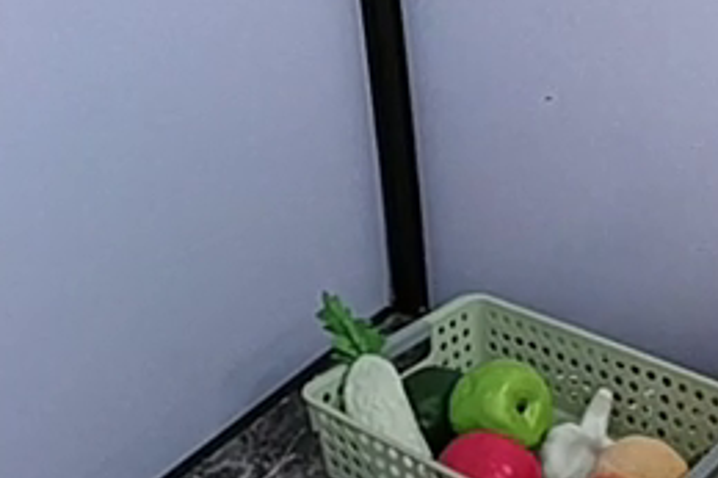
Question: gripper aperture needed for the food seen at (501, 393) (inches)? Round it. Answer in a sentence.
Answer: Side to side, the width of the food seen at (501, 393) is about 3in.

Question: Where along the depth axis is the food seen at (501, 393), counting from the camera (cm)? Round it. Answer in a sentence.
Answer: Measured from the camera, the food seen at (501, 393) is 69cm away.

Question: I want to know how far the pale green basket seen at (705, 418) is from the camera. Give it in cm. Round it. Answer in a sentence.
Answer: The estimated depth of the pale green basket seen at (705, 418) from the camera is 66cm.

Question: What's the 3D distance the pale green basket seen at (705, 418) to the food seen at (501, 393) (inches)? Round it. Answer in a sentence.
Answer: Measured in 3D, the distance from the pale green basket seen at (705, 418) to the food seen at (501, 393) is 6in.

